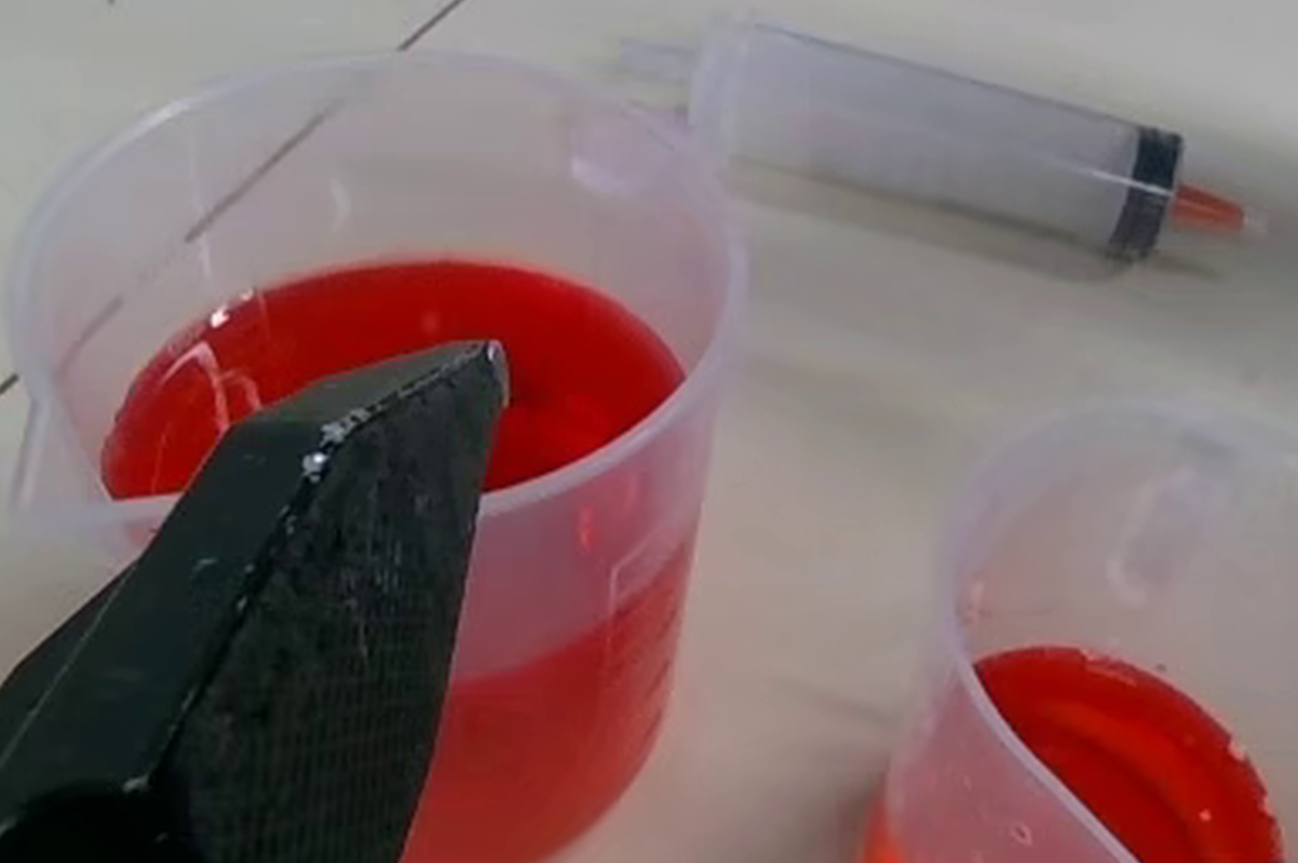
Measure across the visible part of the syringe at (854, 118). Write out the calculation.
Actual span ≈ 18.7 cm
Edge pixels: (628, 61), (1258, 222)
Apparent span = √((1258 − 628)² + (222 − 61)²) = 650 px
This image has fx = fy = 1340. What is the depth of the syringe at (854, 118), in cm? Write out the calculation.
Depth = focal length × actual span / apparent span = 1340 × 18.7 / 650 = 38.6 cm
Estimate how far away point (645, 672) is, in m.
0.20
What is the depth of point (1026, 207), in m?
0.35
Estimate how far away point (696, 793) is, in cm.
22.6
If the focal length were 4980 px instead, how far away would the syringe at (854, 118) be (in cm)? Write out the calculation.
Depth = focal length × actual span / apparent span = 4980 × 18.7 / 650 = 143.3 cm
